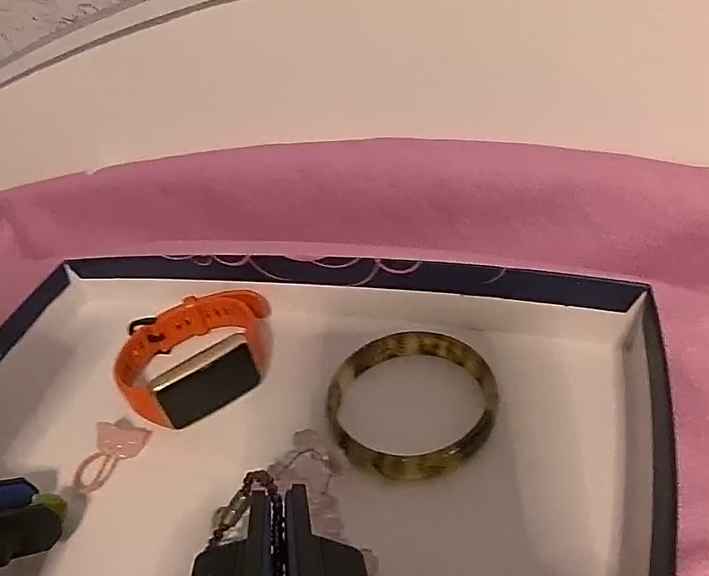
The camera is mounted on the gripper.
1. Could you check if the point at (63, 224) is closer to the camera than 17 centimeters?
no
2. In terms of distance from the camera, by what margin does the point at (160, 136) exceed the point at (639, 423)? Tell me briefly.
I'd say 17.9 centimeters.
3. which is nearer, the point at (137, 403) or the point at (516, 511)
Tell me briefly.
It's the point at (516, 511).
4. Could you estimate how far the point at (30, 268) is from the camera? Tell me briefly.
Depth: 35.8 centimeters.
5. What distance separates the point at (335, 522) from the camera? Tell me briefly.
Estimated at 14.8 centimeters.
